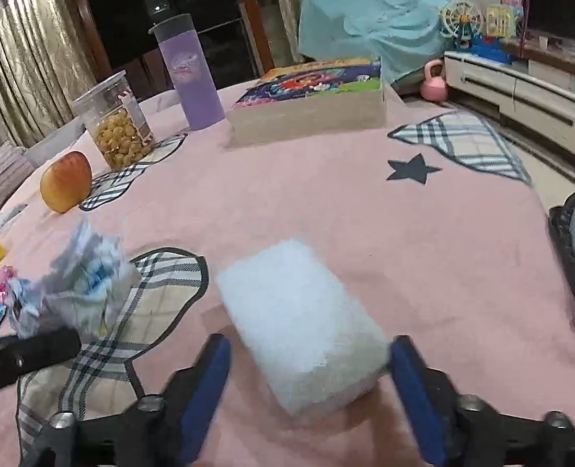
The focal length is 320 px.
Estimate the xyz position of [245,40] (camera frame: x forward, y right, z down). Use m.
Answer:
(3.228, -0.513, -2.237)

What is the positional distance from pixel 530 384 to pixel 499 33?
5.898 feet

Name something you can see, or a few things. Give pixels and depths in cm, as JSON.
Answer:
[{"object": "white foam block", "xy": [301, 327], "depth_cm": 12.0}]

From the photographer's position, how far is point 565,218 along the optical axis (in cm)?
14.7

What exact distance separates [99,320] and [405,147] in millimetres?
273

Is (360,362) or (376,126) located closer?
(360,362)

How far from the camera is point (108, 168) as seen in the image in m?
0.508

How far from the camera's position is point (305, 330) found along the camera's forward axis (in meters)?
0.119

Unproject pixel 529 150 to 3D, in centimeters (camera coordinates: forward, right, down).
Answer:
(107.8, 103.9, -38.5)

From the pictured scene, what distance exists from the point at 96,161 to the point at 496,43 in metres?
1.728

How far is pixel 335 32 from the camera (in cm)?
176.0

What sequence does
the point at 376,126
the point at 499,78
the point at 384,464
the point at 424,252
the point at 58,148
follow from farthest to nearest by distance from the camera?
the point at 58,148 > the point at 499,78 > the point at 376,126 > the point at 424,252 > the point at 384,464

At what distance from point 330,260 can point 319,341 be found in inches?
3.15

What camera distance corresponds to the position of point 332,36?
181.0cm

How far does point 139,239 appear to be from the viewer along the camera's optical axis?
0.270m

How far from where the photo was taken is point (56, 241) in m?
0.338

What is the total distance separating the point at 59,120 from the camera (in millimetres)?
2089

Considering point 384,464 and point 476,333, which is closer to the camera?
point 384,464
